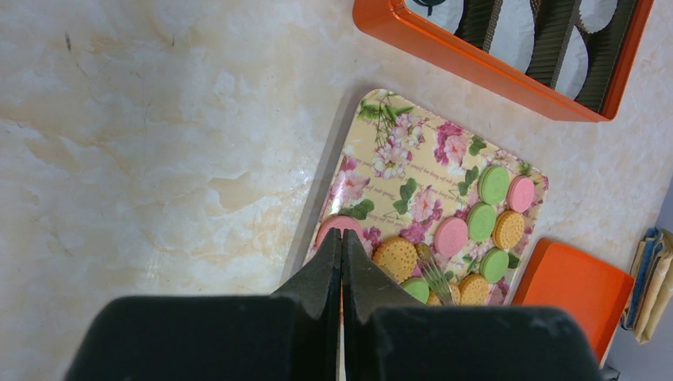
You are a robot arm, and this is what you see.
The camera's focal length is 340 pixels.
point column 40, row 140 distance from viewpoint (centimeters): 20.2
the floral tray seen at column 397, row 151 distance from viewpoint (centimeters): 32.2
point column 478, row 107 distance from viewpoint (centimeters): 36.4
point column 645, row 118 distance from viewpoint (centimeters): 54.0
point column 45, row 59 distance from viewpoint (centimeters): 19.6
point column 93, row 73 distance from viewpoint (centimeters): 20.7
